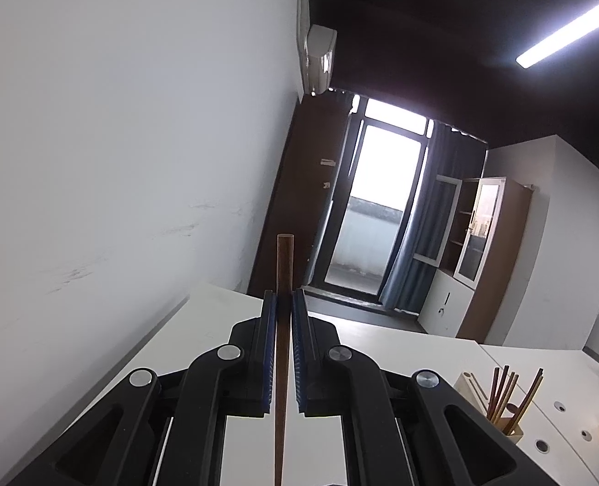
The surface at column 299, row 257 from the surface at column 273, row 472, distance?
2.026 meters
camera to the surface at column 299, row 257 distance pls
2.335 meters
0.42 meters: is the surface at column 255, row 0 farther than that from the camera?
yes
